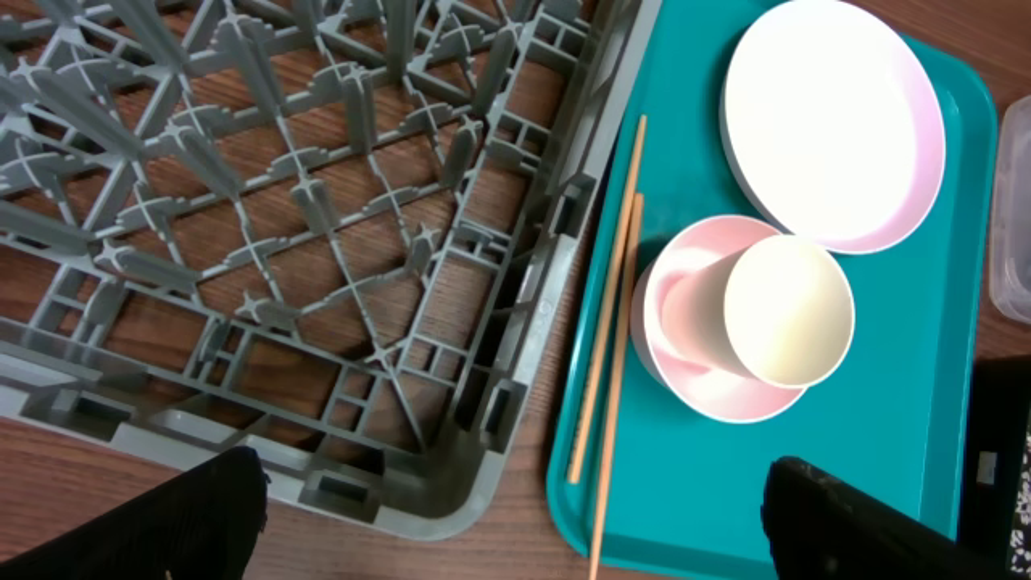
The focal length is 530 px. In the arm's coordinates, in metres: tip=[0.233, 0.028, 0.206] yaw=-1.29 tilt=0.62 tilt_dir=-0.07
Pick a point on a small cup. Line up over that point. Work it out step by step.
Small cup: pixel (757, 316)
Going straight down, the gripper lands at: (425, 393)
Error right in the picture ≈ 0.156 m
Error up in the picture ≈ 0.042 m
Picture right, in the arm's axes = (cos(yaw), sin(yaw)) = (cos(-1.29), sin(-1.29)) = (0.277, -0.961)
Picture up, in the arm's axes = (-sin(yaw), cos(yaw)) = (0.961, 0.277)
Move = error right · picture right + error up · picture up = 0.156 · (0.277, -0.961) + 0.042 · (0.961, 0.277) = (0.084, -0.138) m
New position = tip + move = (0.233, 0.028) + (0.084, -0.138) = (0.317, -0.110) m
Length of the move = √(0.084² + (-0.138)²) = 0.162 m
Lined up to begin with (within 0.02 m)? 0.162 ≥ 0.02, so no
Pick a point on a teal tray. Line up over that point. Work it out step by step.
Teal tray: pixel (875, 426)
Going straight down, the gripper lands at: (425, 393)
Error right in the picture ≈ 0.319 m
Error up in the picture ≈ -0.026 m
Picture right, in the arm's axes = (cos(yaw), sin(yaw)) = (cos(-1.29), sin(-1.29)) = (0.277, -0.961)
Picture up, in the arm's axes = (-sin(yaw), cos(yaw)) = (0.961, 0.277)
Move = error right · picture right + error up · picture up = 0.319 · (0.277, -0.961) + (-0.026) · (0.961, 0.277) = (0.063, -0.314) m
New position = tip + move = (0.233, 0.028) + (0.063, -0.314) = (0.296, -0.286) m
Length of the move = √(0.063² + (-0.314)²) = 0.320 m
Lined up to begin with (within 0.02 m)? 0.320 ≥ 0.02, so no
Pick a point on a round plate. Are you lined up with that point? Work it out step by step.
Round plate: pixel (832, 126)
Going straight down, the gripper lands at: (425, 393)
Error right in the picture ≈ 0.287 m
Error up in the picture ≈ 0.191 m
Picture right, in the arm's axes = (cos(yaw), sin(yaw)) = (cos(-1.29), sin(-1.29)) = (0.277, -0.961)
Picture up, in the arm's axes = (-sin(yaw), cos(yaw)) = (0.961, 0.277)
Move = error right · picture right + error up · picture up = 0.287 · (0.277, -0.961) + 0.191 · (0.961, 0.277) = (0.263, -0.223) m
New position = tip + move = (0.233, 0.028) + (0.263, -0.223) = (0.496, -0.195) m
Length of the move = √(0.263² + (-0.223)²) = 0.345 m
Lined up (within 0.02 m)? 0.345 ≥ 0.02, so no
